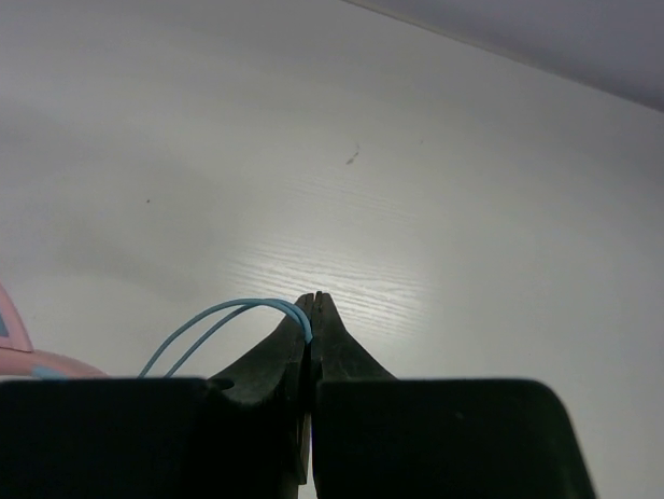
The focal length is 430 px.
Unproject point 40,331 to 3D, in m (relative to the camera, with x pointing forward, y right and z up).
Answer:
(0.311, -0.217, -0.061)

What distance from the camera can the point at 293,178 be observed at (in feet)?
1.298

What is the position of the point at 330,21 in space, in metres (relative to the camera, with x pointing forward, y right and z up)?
(0.459, -0.001, 0.248)

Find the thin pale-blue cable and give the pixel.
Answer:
(202, 338)

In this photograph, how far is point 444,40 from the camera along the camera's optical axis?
49.1 cm

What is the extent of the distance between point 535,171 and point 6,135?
1.662 feet

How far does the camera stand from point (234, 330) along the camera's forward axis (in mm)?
345

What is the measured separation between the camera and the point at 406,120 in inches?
17.53

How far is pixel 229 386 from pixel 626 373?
483 millimetres

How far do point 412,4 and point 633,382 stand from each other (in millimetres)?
466

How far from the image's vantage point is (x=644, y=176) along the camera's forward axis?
0.506 metres

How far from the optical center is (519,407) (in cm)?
3.2

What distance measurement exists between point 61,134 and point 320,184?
0.738ft

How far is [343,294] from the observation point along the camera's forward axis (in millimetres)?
376

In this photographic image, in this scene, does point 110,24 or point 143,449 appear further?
point 110,24

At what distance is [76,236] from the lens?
33.5 cm

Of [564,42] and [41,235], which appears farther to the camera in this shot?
[564,42]

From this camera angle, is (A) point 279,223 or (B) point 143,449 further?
(A) point 279,223
